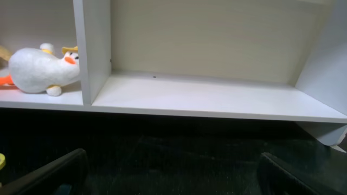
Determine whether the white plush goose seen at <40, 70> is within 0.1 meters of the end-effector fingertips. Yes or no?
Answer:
no
